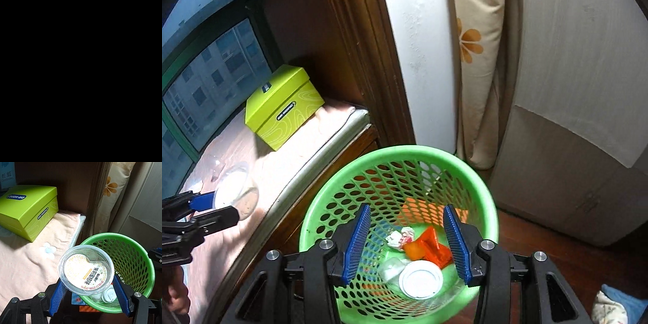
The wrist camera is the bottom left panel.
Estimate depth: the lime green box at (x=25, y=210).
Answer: 17.5 centimetres
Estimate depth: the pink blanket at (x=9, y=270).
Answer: 18.0 centimetres
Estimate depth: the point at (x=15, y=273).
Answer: 17.8 centimetres
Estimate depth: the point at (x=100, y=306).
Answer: 19.5 centimetres
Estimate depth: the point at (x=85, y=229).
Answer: 38.7 centimetres
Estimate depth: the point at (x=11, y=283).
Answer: 16.3 centimetres
